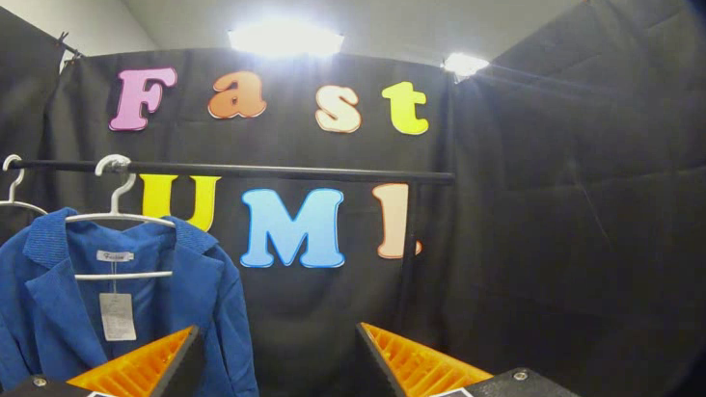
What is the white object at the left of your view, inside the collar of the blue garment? A clothes hanger
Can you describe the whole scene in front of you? A blue jacket hangs on a white hanger from a dark horizontal rail on the left, in front of black fabric walls. Large colorful letters are fixed to the backdrop, and bright lights shine from above. The orange tips of my gripper reach in from the bottom edge.
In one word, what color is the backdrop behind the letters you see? Black
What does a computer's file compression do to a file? Makes it take up less space
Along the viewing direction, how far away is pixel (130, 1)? ~169.9 cm
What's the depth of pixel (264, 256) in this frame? ~97.9 cm
